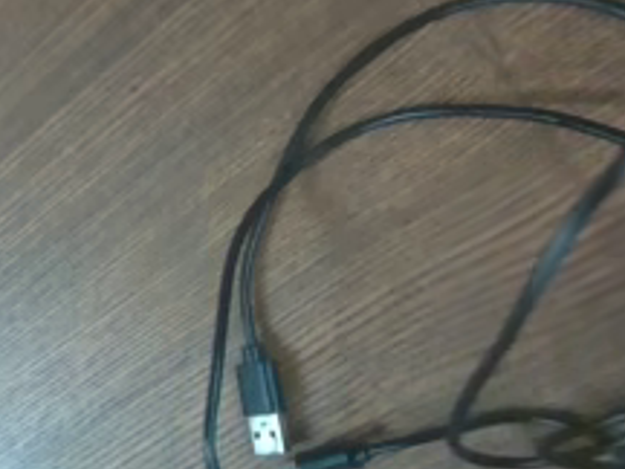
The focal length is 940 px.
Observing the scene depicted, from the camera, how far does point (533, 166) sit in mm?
282

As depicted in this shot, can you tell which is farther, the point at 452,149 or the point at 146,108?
the point at 146,108

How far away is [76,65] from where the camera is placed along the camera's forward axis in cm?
32.1

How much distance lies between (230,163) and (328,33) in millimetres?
48

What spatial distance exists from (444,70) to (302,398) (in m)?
0.104

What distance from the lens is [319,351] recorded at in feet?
0.973

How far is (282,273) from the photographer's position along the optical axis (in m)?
0.300

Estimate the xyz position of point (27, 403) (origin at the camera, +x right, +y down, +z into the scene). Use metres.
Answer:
(-0.101, 0.061, 0.324)

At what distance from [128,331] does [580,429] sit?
0.138 m

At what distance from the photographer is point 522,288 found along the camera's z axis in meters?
0.282

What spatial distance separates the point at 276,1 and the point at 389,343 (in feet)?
0.361

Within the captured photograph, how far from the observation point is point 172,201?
31.1 centimetres

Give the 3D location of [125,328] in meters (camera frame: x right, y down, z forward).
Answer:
(-0.063, 0.032, 0.314)

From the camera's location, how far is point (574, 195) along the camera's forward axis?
28.0 centimetres

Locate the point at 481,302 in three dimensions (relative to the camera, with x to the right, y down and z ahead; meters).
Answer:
(0.045, 0.020, 0.285)

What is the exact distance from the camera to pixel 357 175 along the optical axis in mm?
295

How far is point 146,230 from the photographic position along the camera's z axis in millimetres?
313

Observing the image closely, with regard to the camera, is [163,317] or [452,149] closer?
[452,149]

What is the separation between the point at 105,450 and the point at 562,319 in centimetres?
14.9

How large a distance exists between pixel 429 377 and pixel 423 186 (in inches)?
2.18
